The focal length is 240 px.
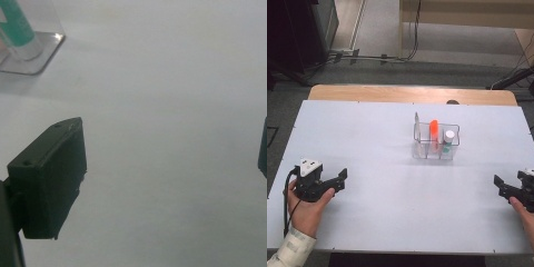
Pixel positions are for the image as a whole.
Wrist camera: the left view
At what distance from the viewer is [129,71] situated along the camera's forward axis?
0.203 metres

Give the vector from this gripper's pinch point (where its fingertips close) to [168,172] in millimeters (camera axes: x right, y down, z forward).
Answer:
(3, 18, 38)

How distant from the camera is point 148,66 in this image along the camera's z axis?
0.204 meters

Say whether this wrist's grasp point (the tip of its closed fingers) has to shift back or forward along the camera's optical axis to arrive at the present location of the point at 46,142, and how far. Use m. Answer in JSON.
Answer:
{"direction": "back", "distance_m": 0.029}

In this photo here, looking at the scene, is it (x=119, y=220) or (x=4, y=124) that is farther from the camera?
(x=4, y=124)

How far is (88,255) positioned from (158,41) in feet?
0.592

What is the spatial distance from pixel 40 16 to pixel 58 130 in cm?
15.9

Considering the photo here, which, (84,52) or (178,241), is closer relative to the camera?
(178,241)

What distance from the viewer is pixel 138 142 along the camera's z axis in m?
0.164

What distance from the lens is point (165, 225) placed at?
0.433 ft

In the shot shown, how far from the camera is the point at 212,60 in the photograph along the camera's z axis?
197 millimetres

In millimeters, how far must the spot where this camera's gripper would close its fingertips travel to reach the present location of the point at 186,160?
44

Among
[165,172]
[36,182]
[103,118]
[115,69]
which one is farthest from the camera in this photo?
[115,69]

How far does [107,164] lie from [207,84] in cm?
9.8

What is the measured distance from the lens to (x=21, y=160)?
72mm

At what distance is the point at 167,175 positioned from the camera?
0.485 feet

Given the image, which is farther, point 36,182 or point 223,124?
point 223,124

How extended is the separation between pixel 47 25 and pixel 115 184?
0.156m

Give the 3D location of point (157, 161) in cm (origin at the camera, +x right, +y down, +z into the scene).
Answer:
(1.6, 1.8, 15.4)

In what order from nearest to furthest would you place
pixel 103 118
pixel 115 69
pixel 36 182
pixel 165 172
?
pixel 36 182
pixel 165 172
pixel 103 118
pixel 115 69

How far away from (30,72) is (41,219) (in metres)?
0.175

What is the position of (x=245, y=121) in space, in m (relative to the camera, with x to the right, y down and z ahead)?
(0.077, -0.008, 0.160)

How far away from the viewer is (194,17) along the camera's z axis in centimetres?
23.4

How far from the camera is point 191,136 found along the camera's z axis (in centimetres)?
16.0

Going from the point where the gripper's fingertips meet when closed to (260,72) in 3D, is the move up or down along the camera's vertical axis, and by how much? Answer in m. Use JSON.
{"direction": "up", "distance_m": 0.054}

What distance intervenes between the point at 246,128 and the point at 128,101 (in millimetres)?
87

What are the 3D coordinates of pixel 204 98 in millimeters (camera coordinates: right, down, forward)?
(53, -26, 177)
